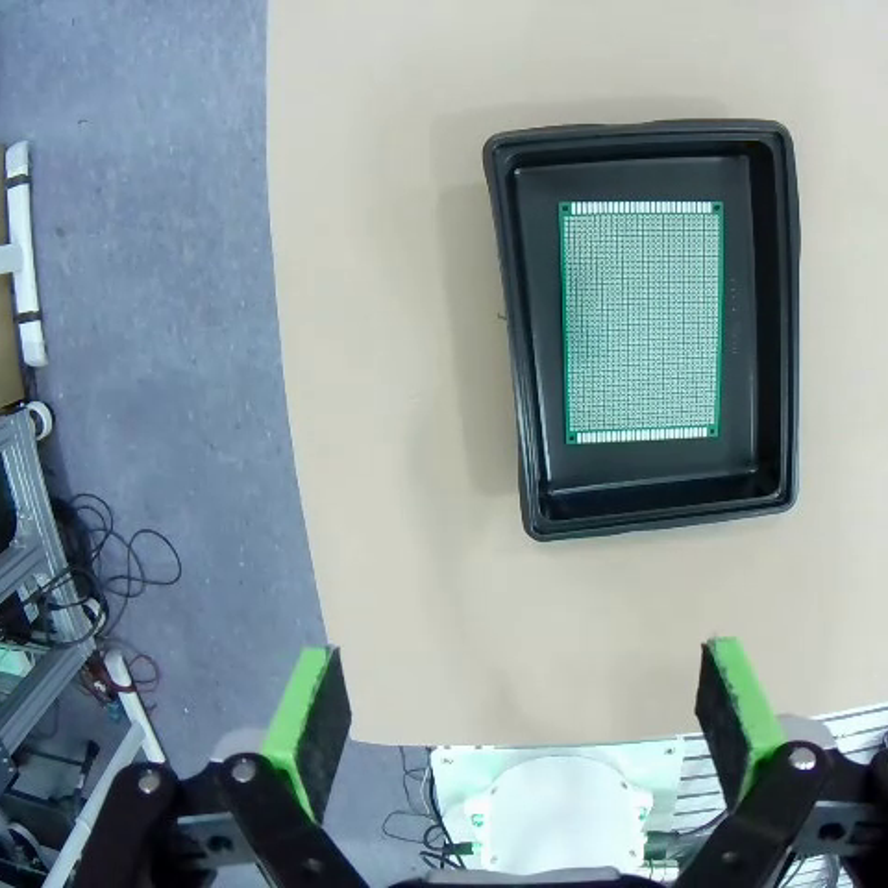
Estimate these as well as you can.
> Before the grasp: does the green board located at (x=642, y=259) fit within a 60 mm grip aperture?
no
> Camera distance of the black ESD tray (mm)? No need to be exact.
343 mm
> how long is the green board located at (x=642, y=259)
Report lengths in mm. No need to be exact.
119 mm
